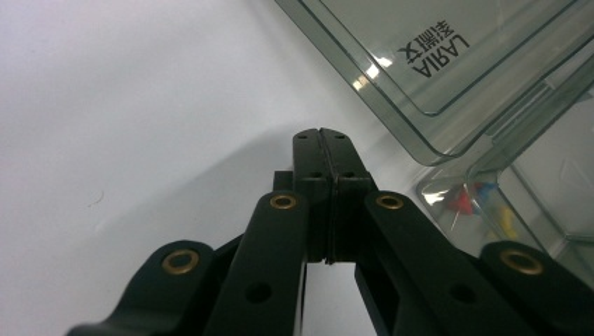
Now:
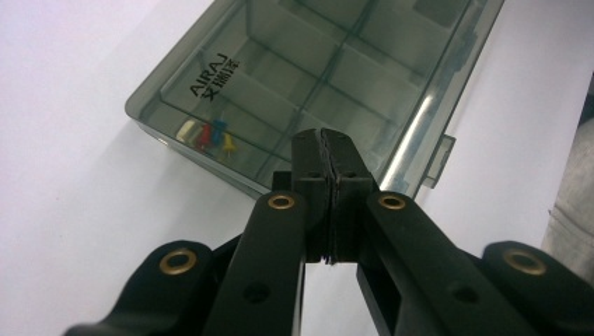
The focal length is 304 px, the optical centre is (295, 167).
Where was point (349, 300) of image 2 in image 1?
out of view
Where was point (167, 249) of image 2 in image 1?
on the gripper
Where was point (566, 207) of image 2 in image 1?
out of view
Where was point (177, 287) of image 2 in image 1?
on the gripper
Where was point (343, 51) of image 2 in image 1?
out of view
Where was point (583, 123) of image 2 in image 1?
out of view
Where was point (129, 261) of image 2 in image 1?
out of view
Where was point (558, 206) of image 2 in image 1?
out of view
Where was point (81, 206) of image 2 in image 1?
hidden
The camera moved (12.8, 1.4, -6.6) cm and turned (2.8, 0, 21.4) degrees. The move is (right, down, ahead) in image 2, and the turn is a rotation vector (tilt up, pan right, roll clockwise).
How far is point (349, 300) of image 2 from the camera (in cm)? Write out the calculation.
Same point in image 1: out of view, so can't triangulate
Estimated depth ≈ 18.0 cm
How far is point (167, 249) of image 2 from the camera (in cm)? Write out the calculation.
Same point in image 1: it moves with the camera, so can't triangulate
Estimated depth ≈ 6.4 cm
